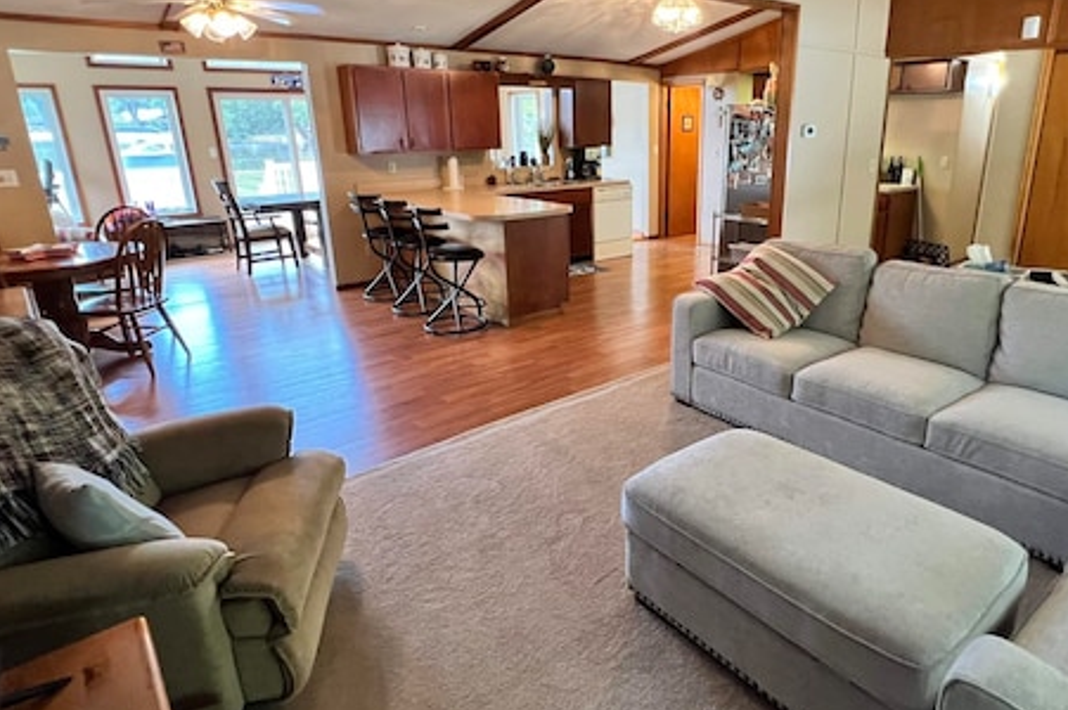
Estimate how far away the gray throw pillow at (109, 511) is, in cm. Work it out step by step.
Endpoints: (43, 462), (170, 540)
Actual size ≈ 33.6 cm
Apparent size = sqrt((170 - 43)^2 + (540 - 462)^2) = 149 px
Focal length ≈ 630 px
Depth = focal length * actual size / apparent size = 630 * 33.6 / 149 = 142.1 cm
